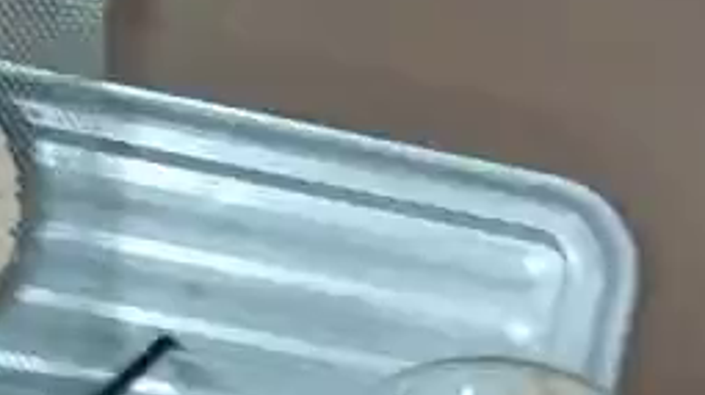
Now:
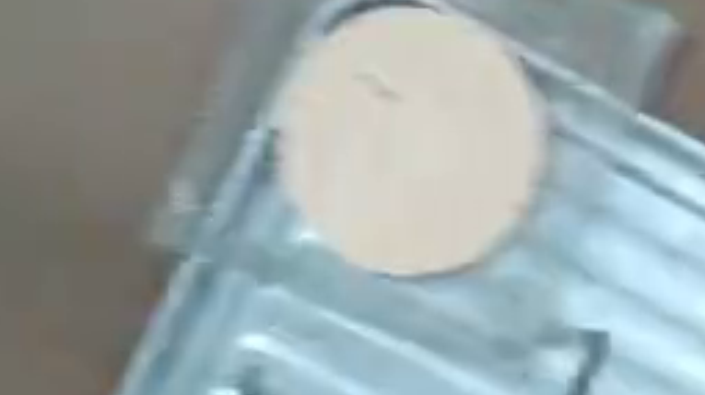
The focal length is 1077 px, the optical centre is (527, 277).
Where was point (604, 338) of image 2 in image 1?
[180, 343]
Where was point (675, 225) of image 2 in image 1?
[208, 194]
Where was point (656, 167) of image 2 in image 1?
[160, 138]
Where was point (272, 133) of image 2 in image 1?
out of view
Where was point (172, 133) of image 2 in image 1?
out of view
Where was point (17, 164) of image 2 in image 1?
out of view
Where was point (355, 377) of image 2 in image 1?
out of view
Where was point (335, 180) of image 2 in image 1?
out of view
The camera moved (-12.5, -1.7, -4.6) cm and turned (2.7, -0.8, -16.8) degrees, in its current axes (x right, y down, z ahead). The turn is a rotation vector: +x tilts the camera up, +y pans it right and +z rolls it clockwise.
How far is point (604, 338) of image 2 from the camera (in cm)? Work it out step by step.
Same point in image 1: (180, 343)
Lens distortion: small
Without the rotation = (180, 343) rotated by (-2.7, 0.8, 16.8) degrees = (184, 292)
Parallax in x = 184 - 604 = -420 px
Pixels from centre = 184 - 527 = -343 px
Depth = (focal length * move right - pixels from centre * move ahead) / parallax = (1077 * (-12.5) - (-343) * (-4.6)) / (-420) = (-13462.5 - 1577.8) / (-420) = -15040.3 / (-420) = 35.8 cm
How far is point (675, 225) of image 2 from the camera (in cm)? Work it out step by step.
Same point in image 1: (208, 194)
Lens distortion: small
Without the rotation = (208, 194) rotated by (-2.7, 0.8, 16.8) degrees = (255, 159)
Parallax in x = 255 - 675 = -420 px
Pixels from centre = 255 - 527 = -272 px
Depth = (focal length * move right - pixels from centre * move ahead) / parallax = (1077 * (-12.5) - (-272) * (-4.6)) / (-420) = (-13462.5 - 1251.2) / (-420) = -14713.7 / (-420) = 35.0 cm
